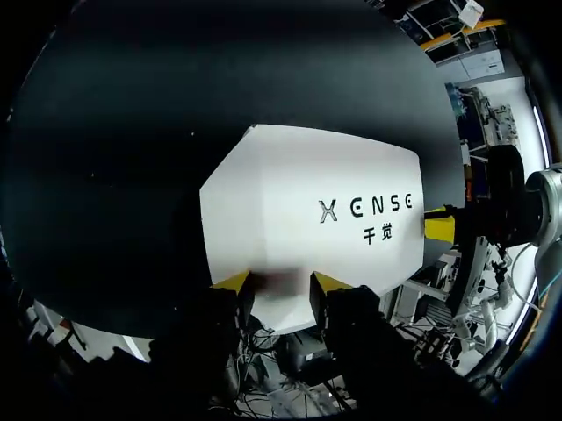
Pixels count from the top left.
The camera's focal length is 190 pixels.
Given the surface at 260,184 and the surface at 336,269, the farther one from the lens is the surface at 336,269.
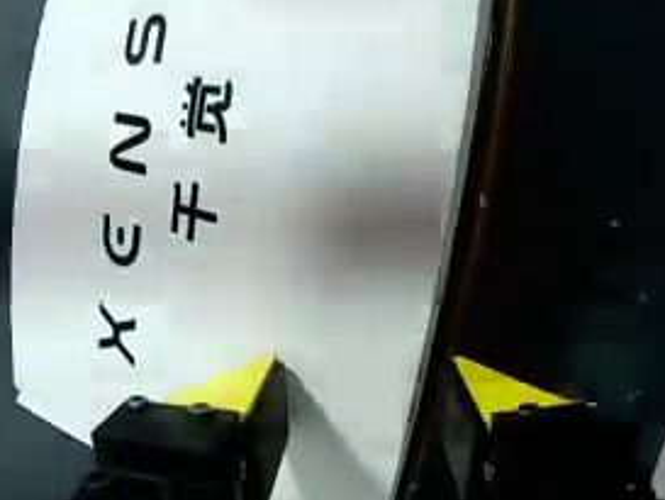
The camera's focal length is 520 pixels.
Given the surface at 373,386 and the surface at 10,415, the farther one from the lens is the surface at 10,415.
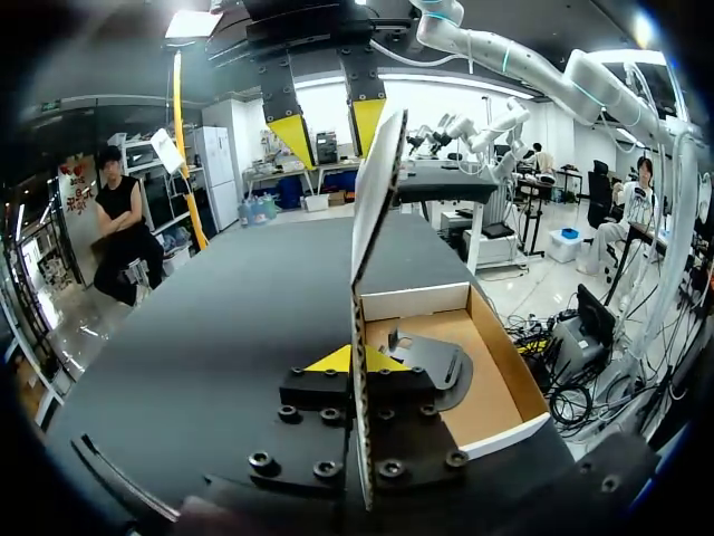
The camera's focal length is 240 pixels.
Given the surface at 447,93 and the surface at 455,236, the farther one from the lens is the surface at 447,93.
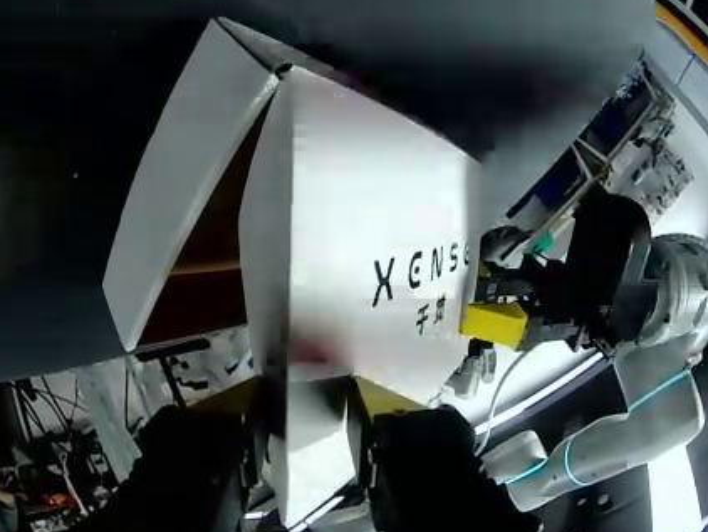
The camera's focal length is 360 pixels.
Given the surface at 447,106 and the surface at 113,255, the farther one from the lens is the surface at 447,106.
